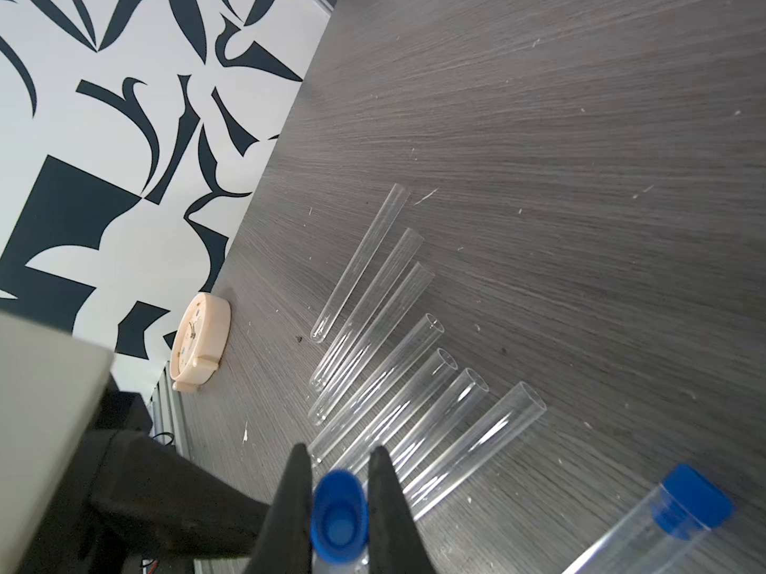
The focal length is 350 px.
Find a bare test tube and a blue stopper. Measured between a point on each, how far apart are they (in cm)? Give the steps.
Bare test tube: pixel (393, 203), depth: about 32.1 cm
Blue stopper: pixel (700, 502), depth: about 11.6 cm
Gap across the image: about 14.5 cm
Depth gap = 32.1 - 11.6 = 20.5 cm
Straight-line distance = sqrt(gap across the image^2 + depth gap^2) = sqrt(14.5^2 + 20.5^2) = 25.1 cm
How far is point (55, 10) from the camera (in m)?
0.51
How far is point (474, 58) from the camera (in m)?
0.30
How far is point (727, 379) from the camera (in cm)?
12.9
